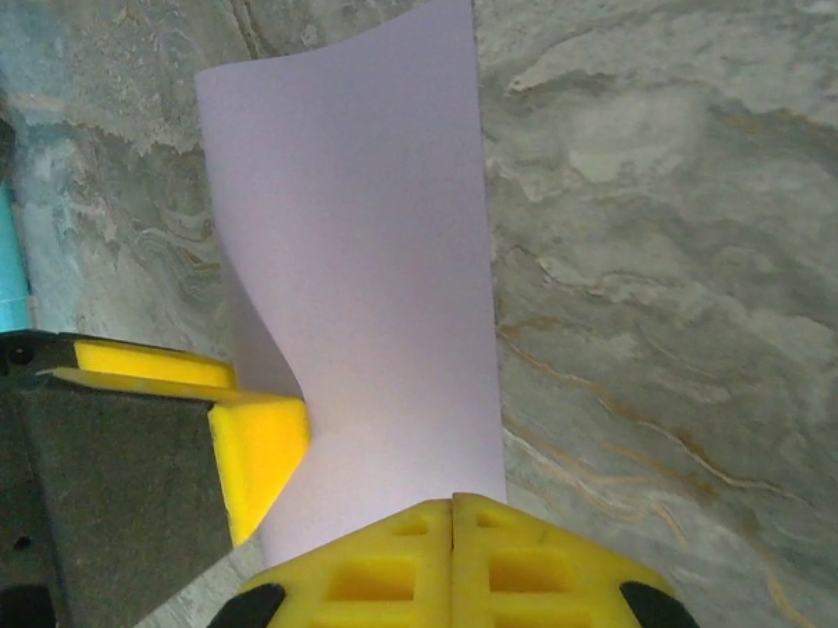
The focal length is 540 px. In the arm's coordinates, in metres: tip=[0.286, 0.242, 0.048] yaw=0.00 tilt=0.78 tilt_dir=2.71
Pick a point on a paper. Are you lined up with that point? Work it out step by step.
Paper: at (348, 161)
Where the gripper would land if lowered vertically: (553, 464)
Offset right in the image ≈ -0.060 m
Offset up in the image ≈ 0.069 m
Image right, in the arm's axes = (cos(yaw), sin(yaw)) = (cos(0.00), sin(0.00)) = (1.000, 0.000)
Image up, in the arm's axes = (-sin(yaw), cos(yaw)) = (0.000, 1.000)
Move = offset right × image right + offset up × image up = -0.060 × (1.000, 0.000) + 0.069 × (0.000, 1.000) = (-0.060, 0.069) m
New position = tip + move = (0.286, 0.242) + (-0.060, 0.069) = (0.226, 0.311) m
Distance to move = √((-0.060)² + 0.069²) = 0.091 m
Lined up (within 0.02 m)? 0.091 ≥ 0.02, so no
